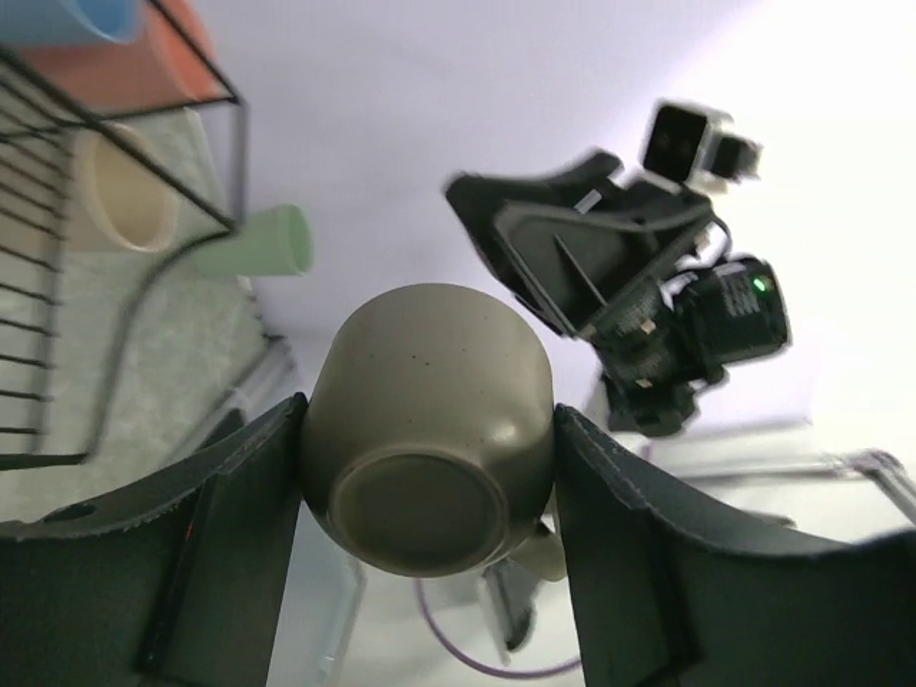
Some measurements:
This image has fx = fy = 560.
The direct distance between the green cup @ (272, 246) and the tan mug @ (427, 458) works out to 58.3cm.
The tan mug @ (427, 458) is roughly 5.5cm across.
Looking through the camera, the tan mug @ (427, 458) is about 10.7cm away.
